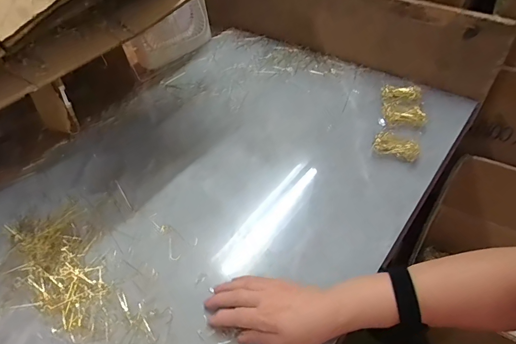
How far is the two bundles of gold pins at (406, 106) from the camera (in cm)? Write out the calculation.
Opposite edges: (382, 112), (425, 112)
True span: about 7.7 cm
Apparent span = 425 - 382 = 43 px
Focal length: about 360 px
Distance from the camera = focal length * true span / apparent span = 360 * 7.7 / 43 = 64.5 cm
